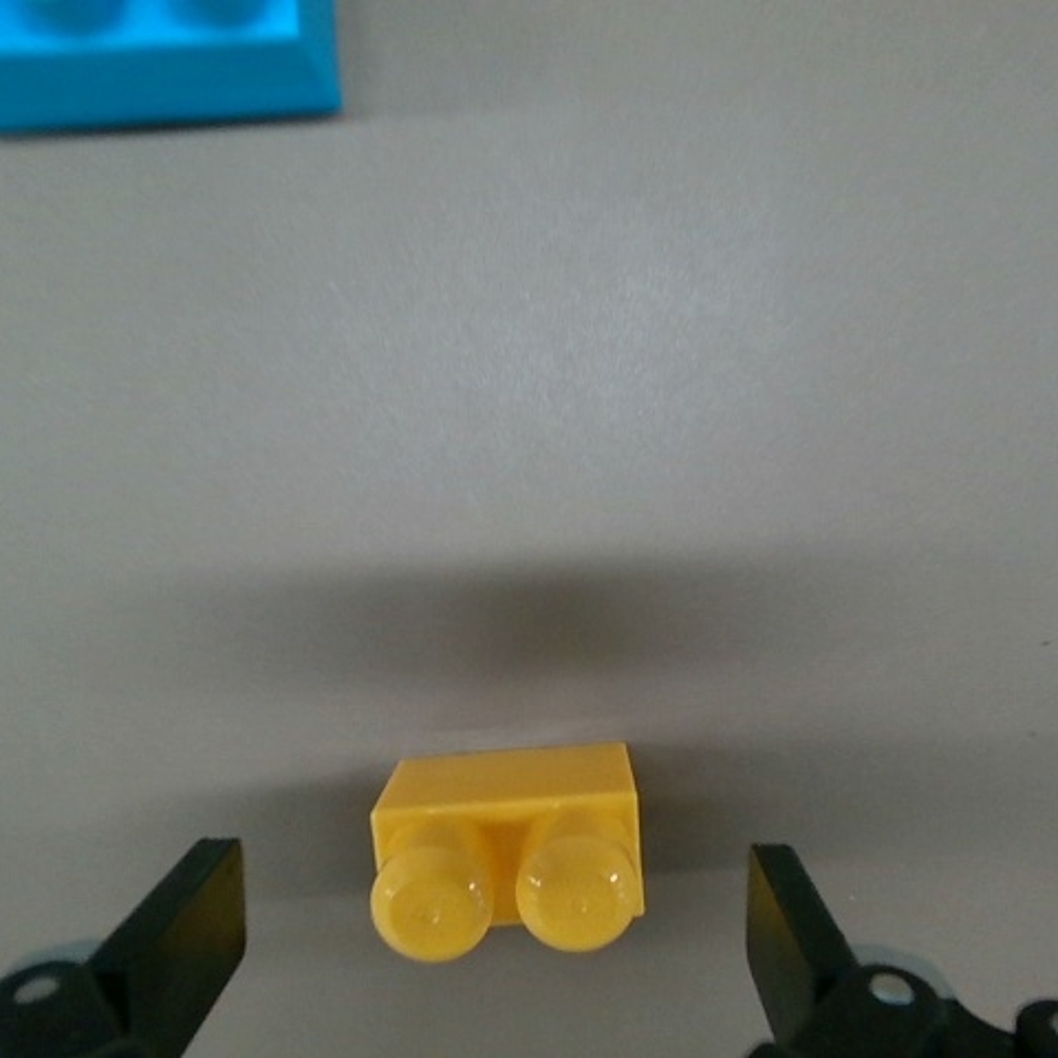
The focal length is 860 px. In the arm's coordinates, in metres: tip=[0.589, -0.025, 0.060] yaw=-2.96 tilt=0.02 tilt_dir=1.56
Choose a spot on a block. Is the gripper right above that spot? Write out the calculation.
Block: at (510, 836)
Where the gripper would land: (512, 774)
Gap right in the picture ≈ 0.000 m
Gap up in the picture ≈ -0.011 m
Picture right, in the arm's axes = (cos(yaw), sin(yaw)) = (cos(-2.96), sin(-2.96)) = (-0.984, -0.181)
Picture up, in the arm's axes = (-sin(yaw), cos(yaw)) = (0.181, -0.984)
Move = gap right * picture right + gap up * picture up = 0.000 * (-0.984, -0.181) + (-0.011) * (0.181, -0.984) = (-0.002, 0.011) m
Target = tip + move = (0.589, -0.025) + (-0.002, 0.011) = (0.587, -0.014) m
Distance to move = sqrt((-0.002)^2 + 0.011^2) = 0.011 m
Lined up (within 0.02 m)? 0.011 < 0.02, so yes
